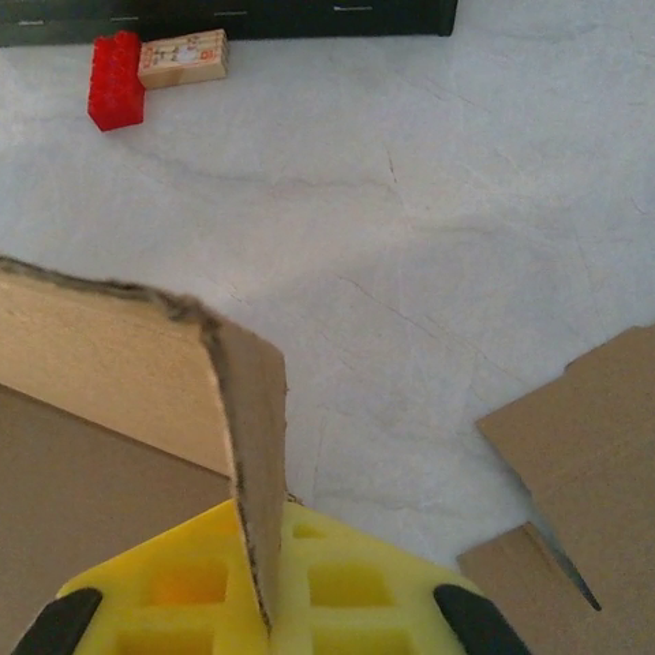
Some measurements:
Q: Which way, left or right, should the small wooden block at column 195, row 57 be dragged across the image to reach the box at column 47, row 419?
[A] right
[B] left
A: B
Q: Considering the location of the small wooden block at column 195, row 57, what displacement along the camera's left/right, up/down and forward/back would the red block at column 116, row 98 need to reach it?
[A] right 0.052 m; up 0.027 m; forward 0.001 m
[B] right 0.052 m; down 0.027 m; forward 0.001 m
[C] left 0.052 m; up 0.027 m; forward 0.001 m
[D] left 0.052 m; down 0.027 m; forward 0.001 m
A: A
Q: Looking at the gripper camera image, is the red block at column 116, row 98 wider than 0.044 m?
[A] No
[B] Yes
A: A
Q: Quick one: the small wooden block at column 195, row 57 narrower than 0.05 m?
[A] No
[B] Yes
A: B
